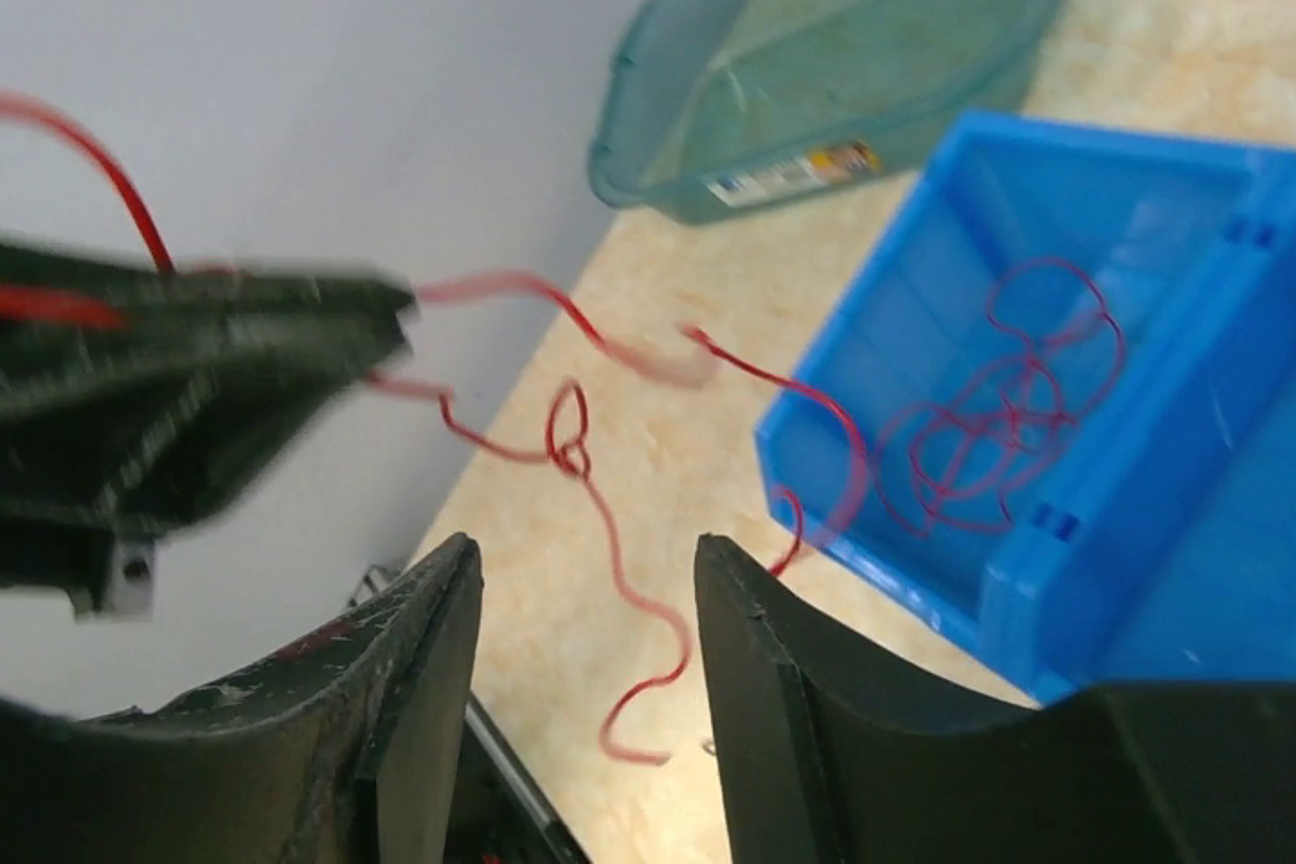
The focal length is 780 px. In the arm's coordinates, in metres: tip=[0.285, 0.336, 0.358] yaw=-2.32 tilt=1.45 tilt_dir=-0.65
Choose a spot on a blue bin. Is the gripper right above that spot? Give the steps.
Blue bin: at (1134, 206)
Going straight down, the gripper lands at: (1037, 765)
Gap right in the image ≈ 0.126 m
Gap up in the image ≈ 0.228 m
Image right, in the arm's axes = (cos(yaw), sin(yaw)) = (cos(-2.32), sin(-2.32)) = (-0.681, -0.732)
Image up, in the arm's axes = (-sin(yaw), cos(yaw)) = (0.732, -0.681)
Move = gap right * image right + gap up * image up = 0.126 * (-0.681, -0.732) + 0.228 * (0.732, -0.681) = (0.081, -0.247) m
Goal = tip + move = (0.285, 0.336) + (0.081, -0.247) = (0.366, 0.089) m
Length of the move = sqrt(0.081^2 + (-0.247)^2) = 0.260 m
Lined up (within 0.02 m)? 0.260 >= 0.02, so no
